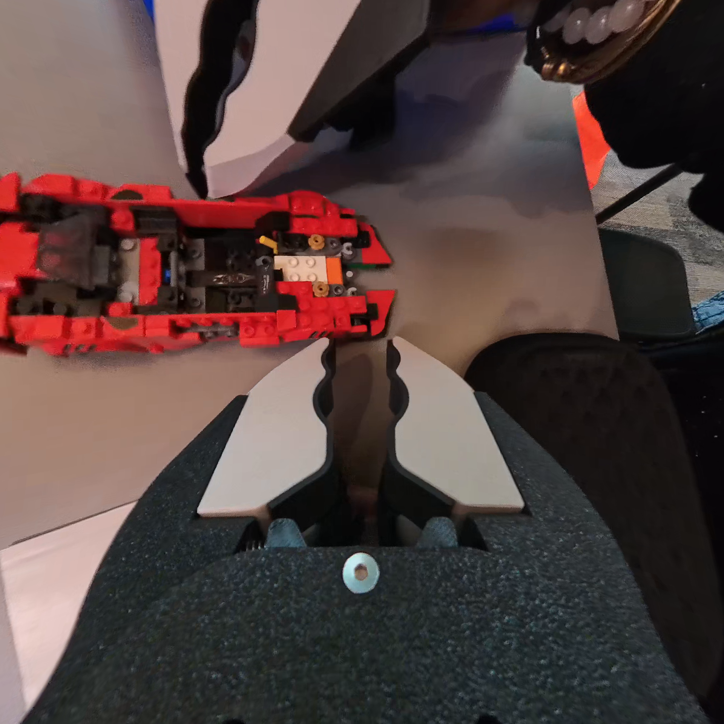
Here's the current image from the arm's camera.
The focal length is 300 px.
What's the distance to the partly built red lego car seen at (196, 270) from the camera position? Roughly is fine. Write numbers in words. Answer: fourteen centimetres
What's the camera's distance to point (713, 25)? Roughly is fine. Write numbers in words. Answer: thirteen centimetres
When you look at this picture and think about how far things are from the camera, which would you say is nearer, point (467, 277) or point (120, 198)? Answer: point (120, 198)
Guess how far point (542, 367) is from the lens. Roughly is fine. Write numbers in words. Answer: sixteen centimetres
